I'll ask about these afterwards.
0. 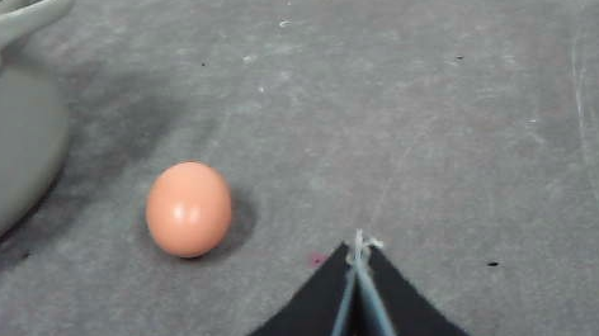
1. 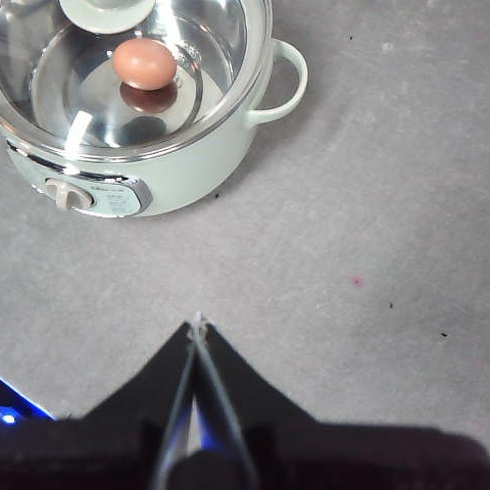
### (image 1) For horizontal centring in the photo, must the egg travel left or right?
right

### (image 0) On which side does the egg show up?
left

